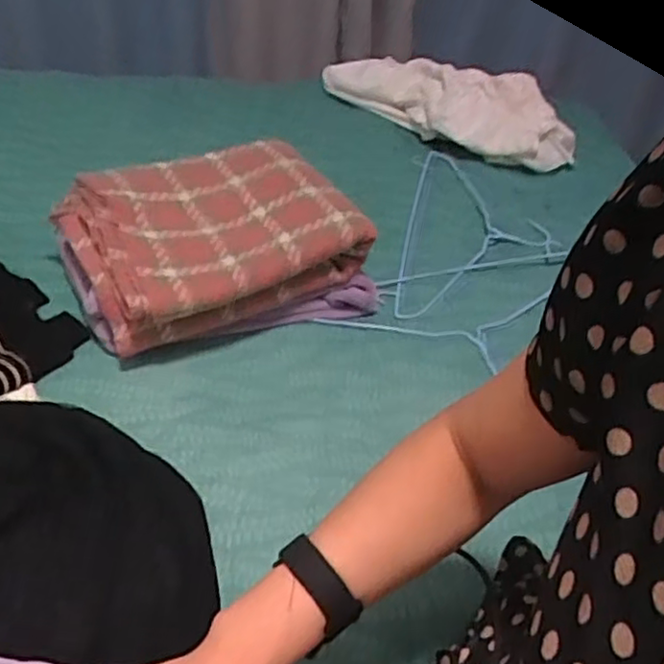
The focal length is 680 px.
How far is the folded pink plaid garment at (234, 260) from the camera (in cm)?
83.6
